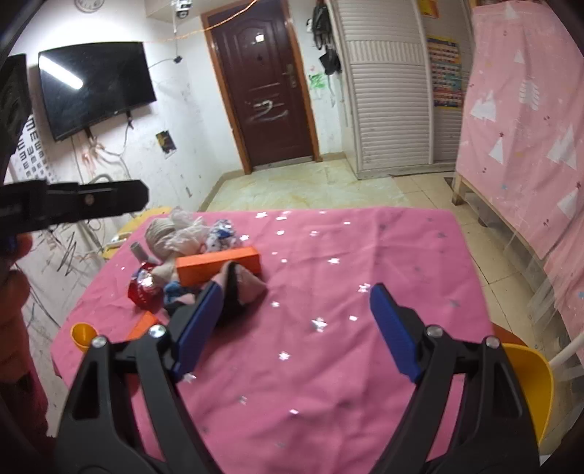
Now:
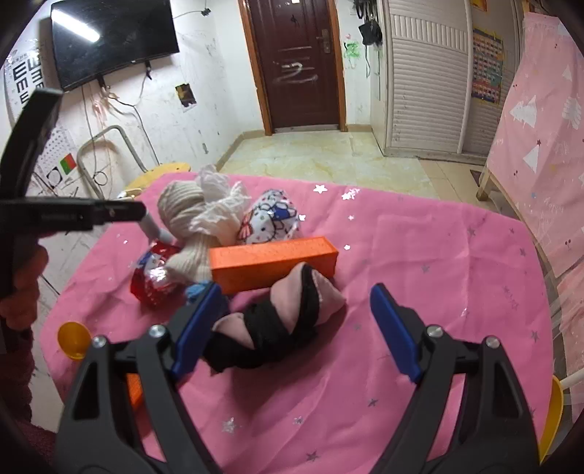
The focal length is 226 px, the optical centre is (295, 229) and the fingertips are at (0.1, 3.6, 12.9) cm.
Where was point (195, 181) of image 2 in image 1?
[169, 217]
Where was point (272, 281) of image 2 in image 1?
[213, 274]
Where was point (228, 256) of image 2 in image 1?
[186, 260]
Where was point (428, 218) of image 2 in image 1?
[342, 222]
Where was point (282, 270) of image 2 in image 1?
[219, 267]
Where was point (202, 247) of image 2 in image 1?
[174, 260]
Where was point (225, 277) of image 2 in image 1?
[186, 274]
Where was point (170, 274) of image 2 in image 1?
[154, 279]
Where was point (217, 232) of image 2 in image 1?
[183, 249]
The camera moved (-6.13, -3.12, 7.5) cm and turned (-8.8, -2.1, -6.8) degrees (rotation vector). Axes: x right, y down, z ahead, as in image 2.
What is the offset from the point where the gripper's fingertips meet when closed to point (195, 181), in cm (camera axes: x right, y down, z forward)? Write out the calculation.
Same point in image 1: (169, 217)
Lens distortion: too large to triangulate
Depth by eye ~ 19.0 cm
Right of the camera ~ -9.2 cm
Down from the camera ~ -4.5 cm
From the fingertips = (right, down, depth) - fingertips = (-9.2, -4.5, 19.0) - (0.1, 3.6, 12.9) = (-9.3, -8.1, 6.1) cm
Between the fingers? no
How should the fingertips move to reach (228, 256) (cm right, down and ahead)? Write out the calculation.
Same point in image 1: (186, 260)
Lens distortion: small
With the camera's turn undone = (186, 260) rotated by (8.8, 2.1, 6.8) degrees = (196, 213)
Shift in y = 213 - 256 = -43 px
Pixels from centre = 213 - 229 = -16 px
Depth = (focal length * move down - pixels from centre * move ahead) / shift = (226 * (-3.12) - (-16) * 7.5) / (-43) = (-705.12 - (-120)) / (-43) = -585.12 / (-43) = 13.6 cm
Right of the camera ~ -4.2 cm
Down from the camera ~ 1.7 cm
From the fingertips = (right, down, depth) - fingertips = (-4.2, 1.7, 13.6) - (0.1, 3.6, 12.9) = (-4.3, -1.9, 0.7) cm
Between the fingers? maybe
